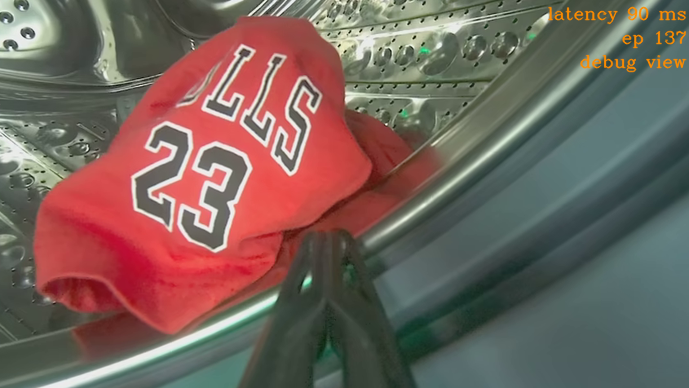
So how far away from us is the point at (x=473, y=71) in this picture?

22.0 cm

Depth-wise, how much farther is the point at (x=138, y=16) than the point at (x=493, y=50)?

7.0 cm

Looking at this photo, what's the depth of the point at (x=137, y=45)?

29.0 cm

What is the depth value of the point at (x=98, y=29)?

27.5 cm

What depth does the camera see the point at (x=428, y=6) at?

24.7 cm

